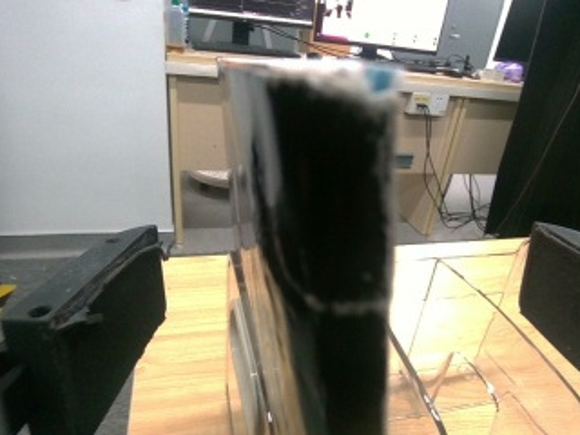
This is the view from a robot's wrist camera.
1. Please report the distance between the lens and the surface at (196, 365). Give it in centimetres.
34.9cm
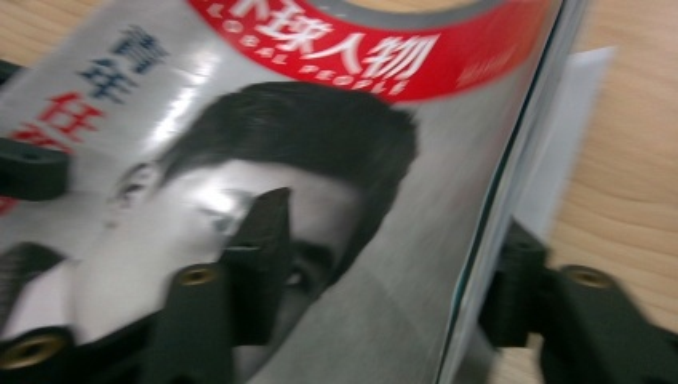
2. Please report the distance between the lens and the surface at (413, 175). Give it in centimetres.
12.4cm
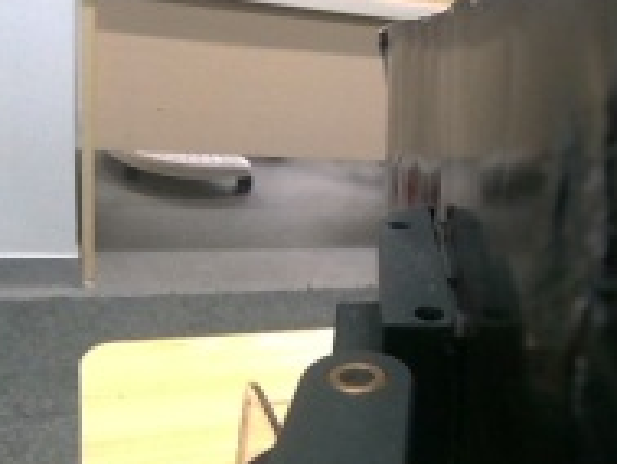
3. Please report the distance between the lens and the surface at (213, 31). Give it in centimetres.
149.6cm
